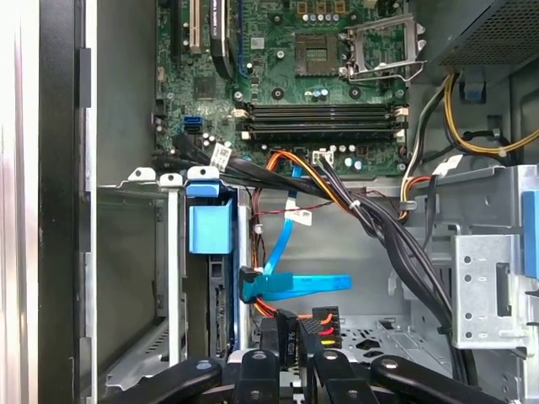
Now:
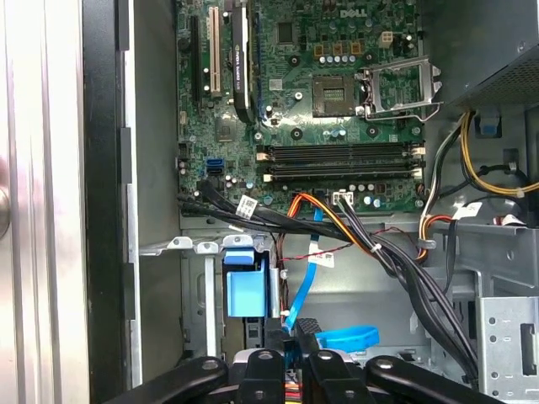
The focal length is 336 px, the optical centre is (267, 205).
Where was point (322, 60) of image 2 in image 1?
[305, 18]
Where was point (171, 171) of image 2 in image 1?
[146, 126]
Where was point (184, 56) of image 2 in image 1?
[163, 11]
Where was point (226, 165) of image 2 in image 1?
[205, 124]
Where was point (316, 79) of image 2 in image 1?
[299, 38]
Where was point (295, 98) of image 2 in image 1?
[277, 56]
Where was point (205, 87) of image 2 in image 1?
[184, 43]
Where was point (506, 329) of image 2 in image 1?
[482, 268]
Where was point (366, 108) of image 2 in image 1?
[349, 68]
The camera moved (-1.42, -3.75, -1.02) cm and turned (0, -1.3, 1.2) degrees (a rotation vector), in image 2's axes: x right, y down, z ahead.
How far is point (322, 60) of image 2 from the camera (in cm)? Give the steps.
In image 1: (305, 18)
Lens distortion: small
Corrected for the turn = (305, 18) rotated by (0, 1.3, -1.2) degrees = (309, 17)
Shift in y = 17 - 60 = -43 px
Pixels from centre = 17 - 205 = -188 px
Depth = (focal length × move down - pixels from centre × move ahead) / shift = (336 × (-3.75) - (-188) × (-1.02)) / (-43) = (-1260 - 191.76) / (-43) = -1451.76 / (-43) = 33.8 cm
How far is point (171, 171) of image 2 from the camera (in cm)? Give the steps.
In image 1: (146, 126)
Lens distortion: small
Corrected for the turn = (146, 126) rotated by (0, 1.3, -1.2) degrees = (153, 129)
Shift in y = 129 - 171 = -42 px
Pixels from centre = 129 - 205 = -76 px
Depth = (focal length × move down - pixels from centre × move ahead) / shift = (336 × (-3.75) - (-76) × (-1.02)) / (-42) = (-1260 - 77.52) / (-42) = -1337.52 / (-42) = 31.8 cm
